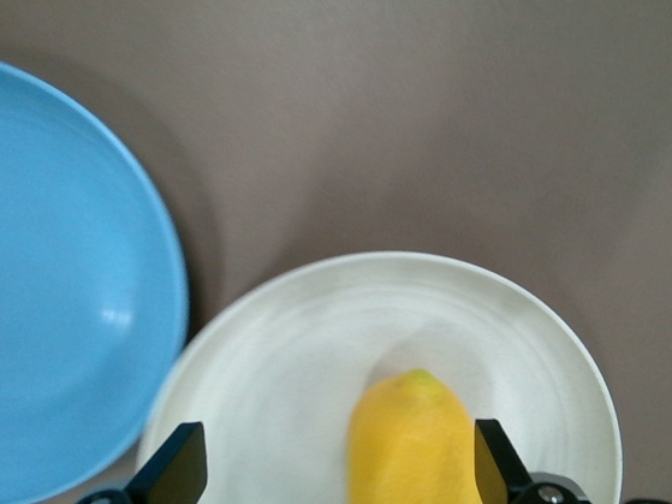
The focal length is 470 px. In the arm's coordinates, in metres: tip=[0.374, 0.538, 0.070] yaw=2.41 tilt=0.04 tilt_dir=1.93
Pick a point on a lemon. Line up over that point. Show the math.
Lemon: at (415, 462)
Where the gripper would land: (342, 365)
Offset right in the picture ≈ 0.030 m
Offset up in the picture ≈ -0.027 m
Picture right, in the arm's axes = (cos(yaw), sin(yaw)) = (cos(2.41), sin(2.41)) = (-0.744, 0.668)
Picture up, in the arm's axes = (-sin(yaw), cos(yaw)) = (-0.668, -0.744)
Move = offset right · picture right + offset up · picture up = 0.030 · (-0.744, 0.668) + (-0.027) · (-0.668, -0.744) = (-0.004, 0.040) m
New position = tip + move = (0.374, 0.538) + (-0.004, 0.040) = (0.370, 0.578) m
Distance to move = √((-0.004)² + 0.040²) = 0.040 m
Lined up before moving (within 0.02 m)? 0.040 ≥ 0.02, so no
